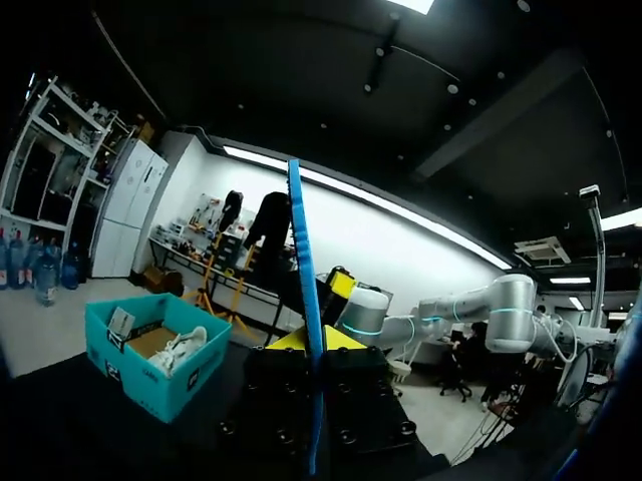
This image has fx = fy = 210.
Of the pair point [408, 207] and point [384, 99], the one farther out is point [408, 207].
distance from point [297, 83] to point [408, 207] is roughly two hundred forty-two centimetres
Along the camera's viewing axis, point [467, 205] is three hundred eleven centimetres out.
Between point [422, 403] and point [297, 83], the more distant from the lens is point [297, 83].
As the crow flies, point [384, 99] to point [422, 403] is three hundred seventy-one centimetres.
